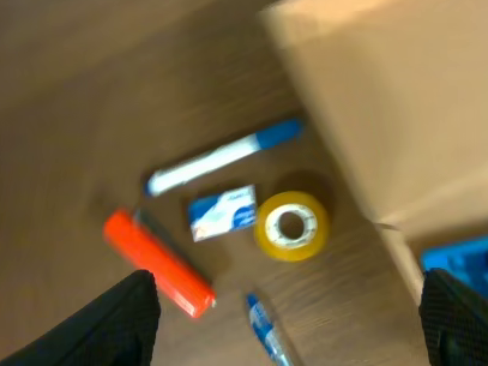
Q1. Quick one: gripper-relative move to the blue pen seen at 267,336, all three components?
[a] right by 2.1 centimetres, then up by 19.9 centimetres, then forward by 14.4 centimetres
[b] left by 2.1 centimetres, then down by 19.9 centimetres, then forward by 14.4 centimetres
[c] right by 2.1 centimetres, then down by 19.9 centimetres, then forward by 14.4 centimetres
[d] left by 2.1 centimetres, then up by 19.9 centimetres, then forward by 14.4 centimetres
A1. b

Q2. How far in front of the end effector tip, along its axis, is the blue cap seen at 282,132?
[a] 22.3 centimetres
[b] 10.9 centimetres
A2. a

Q3. What distance along the pointing axis separates the jaws from the yellow tape roll?
[a] 5.6 centimetres
[b] 9.8 centimetres
[c] 17.0 centimetres
A3. c

Q4. How far must I translate sideways so my jaws align with the blue cap seen at 282,132?
A4. left by 1.0 centimetres

